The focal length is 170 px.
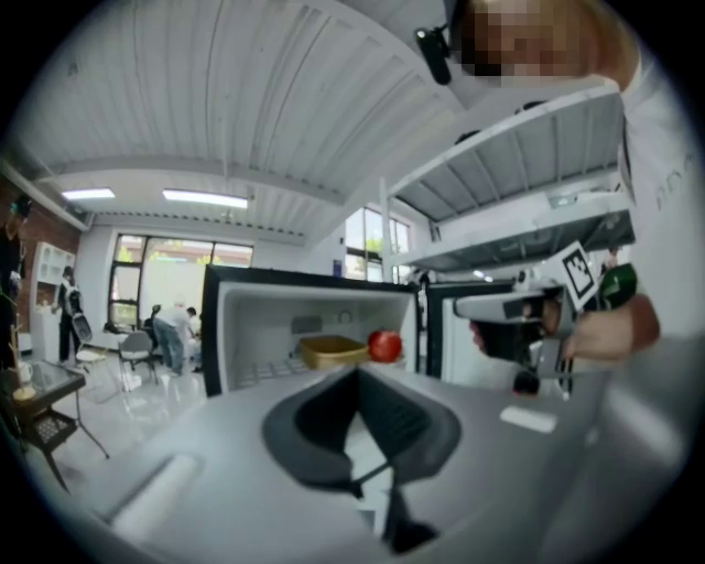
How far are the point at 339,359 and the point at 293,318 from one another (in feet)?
0.651

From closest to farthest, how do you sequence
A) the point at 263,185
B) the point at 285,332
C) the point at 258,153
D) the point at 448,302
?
1. the point at 448,302
2. the point at 285,332
3. the point at 258,153
4. the point at 263,185

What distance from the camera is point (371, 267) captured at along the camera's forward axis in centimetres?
478.2

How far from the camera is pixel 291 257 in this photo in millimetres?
3654

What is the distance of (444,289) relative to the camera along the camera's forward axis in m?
0.337

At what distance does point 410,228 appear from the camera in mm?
5528

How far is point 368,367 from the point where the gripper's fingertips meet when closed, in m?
0.008

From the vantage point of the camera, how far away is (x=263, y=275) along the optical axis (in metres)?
0.206

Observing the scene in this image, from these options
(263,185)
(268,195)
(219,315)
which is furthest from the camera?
(268,195)

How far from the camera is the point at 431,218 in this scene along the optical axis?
46.39 inches

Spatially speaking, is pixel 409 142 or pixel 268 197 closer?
pixel 409 142

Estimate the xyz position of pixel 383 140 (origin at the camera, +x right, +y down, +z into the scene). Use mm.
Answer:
(314, -1494, 1432)

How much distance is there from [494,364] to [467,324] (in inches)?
4.71

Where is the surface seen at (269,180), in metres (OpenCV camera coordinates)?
(-1.078, -1.294, 1.790)

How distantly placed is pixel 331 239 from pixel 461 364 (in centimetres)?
422.9

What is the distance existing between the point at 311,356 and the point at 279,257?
11.924 feet

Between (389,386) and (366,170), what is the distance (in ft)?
7.692

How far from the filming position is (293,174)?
1.903 m

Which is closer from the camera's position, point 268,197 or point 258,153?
point 258,153

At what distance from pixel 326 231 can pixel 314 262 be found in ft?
3.503

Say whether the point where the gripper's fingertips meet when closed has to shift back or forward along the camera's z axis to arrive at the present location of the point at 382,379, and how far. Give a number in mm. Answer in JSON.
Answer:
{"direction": "back", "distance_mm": 24}

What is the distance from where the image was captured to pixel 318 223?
325.9 cm

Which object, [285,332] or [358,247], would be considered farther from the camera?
[358,247]

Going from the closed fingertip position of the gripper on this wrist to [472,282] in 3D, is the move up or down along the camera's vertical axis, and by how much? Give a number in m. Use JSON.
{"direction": "up", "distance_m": 0.051}

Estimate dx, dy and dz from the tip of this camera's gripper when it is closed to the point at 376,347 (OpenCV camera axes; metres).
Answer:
(0.039, 0.089, 0.231)

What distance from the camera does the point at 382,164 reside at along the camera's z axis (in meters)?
1.731

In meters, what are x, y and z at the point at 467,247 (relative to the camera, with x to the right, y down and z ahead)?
(0.422, -0.128, 0.543)
